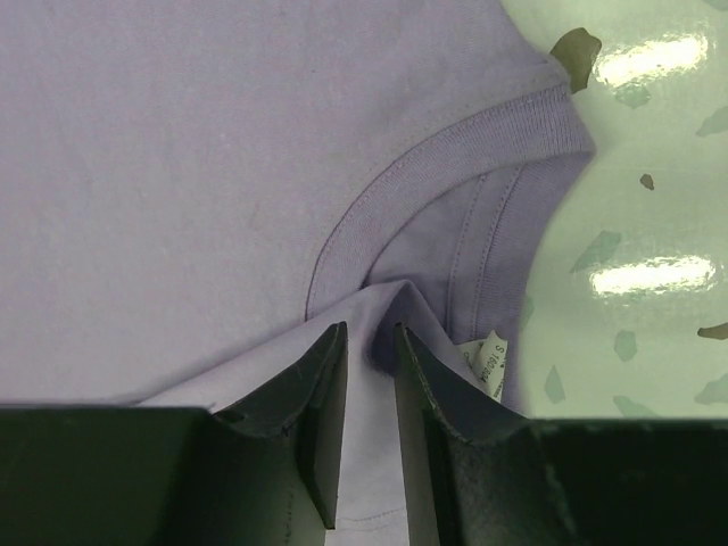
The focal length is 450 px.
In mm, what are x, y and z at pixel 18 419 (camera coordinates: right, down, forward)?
(-27, 11, 34)

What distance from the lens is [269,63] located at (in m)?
0.158

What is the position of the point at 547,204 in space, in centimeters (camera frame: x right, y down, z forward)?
(5.6, -2.5, 14.4)

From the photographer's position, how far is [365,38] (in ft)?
0.475

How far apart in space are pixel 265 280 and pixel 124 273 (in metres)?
0.079

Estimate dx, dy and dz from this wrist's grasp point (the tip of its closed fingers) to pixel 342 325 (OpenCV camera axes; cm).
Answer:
(-0.9, -0.3, -0.1)

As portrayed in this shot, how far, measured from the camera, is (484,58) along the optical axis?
136 millimetres

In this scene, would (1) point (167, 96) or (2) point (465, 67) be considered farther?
(1) point (167, 96)

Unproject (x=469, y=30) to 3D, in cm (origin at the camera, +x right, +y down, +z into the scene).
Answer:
(2.9, -7.6, 13.4)

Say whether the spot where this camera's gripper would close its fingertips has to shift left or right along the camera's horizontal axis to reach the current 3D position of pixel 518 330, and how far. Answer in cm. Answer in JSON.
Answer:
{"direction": "right", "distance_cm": 5.4}

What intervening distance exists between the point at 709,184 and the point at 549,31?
64 millimetres

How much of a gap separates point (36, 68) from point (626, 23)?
0.746ft

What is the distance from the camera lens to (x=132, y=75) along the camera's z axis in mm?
177

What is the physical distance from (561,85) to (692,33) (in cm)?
3.3

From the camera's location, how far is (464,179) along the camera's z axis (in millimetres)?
149

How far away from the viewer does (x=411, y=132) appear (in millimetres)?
150

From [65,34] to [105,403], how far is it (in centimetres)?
19.0

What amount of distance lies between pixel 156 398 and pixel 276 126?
162 mm

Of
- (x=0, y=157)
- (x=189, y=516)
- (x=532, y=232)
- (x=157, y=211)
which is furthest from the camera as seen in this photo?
(x=0, y=157)

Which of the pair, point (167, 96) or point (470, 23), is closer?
point (470, 23)

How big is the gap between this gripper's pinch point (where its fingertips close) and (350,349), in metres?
0.017

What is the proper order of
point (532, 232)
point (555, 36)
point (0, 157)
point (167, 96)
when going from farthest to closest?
point (0, 157)
point (167, 96)
point (532, 232)
point (555, 36)

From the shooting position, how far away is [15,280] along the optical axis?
0.804ft

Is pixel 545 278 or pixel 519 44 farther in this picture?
pixel 545 278

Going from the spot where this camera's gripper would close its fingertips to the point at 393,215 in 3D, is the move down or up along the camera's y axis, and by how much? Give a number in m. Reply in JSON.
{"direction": "up", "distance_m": 0.041}

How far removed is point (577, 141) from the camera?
0.135 m

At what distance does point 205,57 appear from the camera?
165 millimetres
